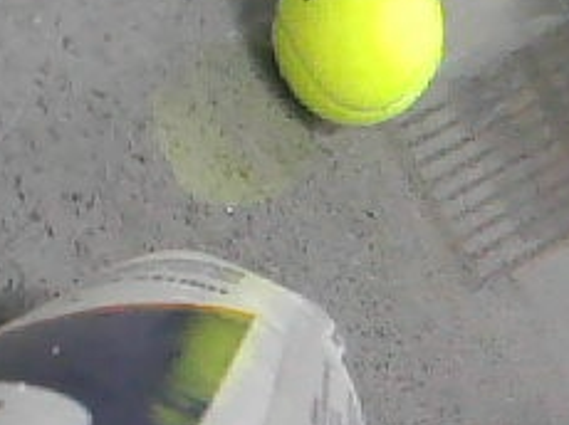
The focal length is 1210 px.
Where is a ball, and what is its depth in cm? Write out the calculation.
Position in the image: (357, 28)
Endpoints: (273, 34), (441, 34)
Size in the image = 441 − 273 = 168 px
Real size ≈ 6.5 cm
Distance from the camera = focal length × real size ÷ size in the image = 1210 × 6.5 ÷ 168 = 46.8 cm
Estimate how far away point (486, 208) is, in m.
0.621
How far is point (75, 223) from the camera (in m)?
0.340
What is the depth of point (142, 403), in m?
0.131
